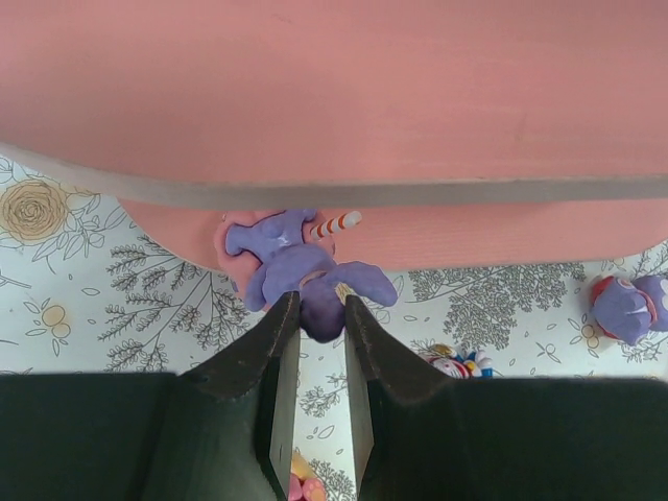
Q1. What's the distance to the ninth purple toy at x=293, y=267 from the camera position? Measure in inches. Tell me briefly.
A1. I'd say 6.5 inches.

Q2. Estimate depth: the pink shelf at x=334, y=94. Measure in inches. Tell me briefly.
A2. It's 2.7 inches away.

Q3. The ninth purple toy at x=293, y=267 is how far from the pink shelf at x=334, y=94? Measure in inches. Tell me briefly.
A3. The distance is about 4.0 inches.

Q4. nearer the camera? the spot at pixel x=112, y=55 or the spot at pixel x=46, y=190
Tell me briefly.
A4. I'd say the spot at pixel x=112, y=55.

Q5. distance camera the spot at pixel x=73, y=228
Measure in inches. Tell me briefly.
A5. About 9.7 inches.

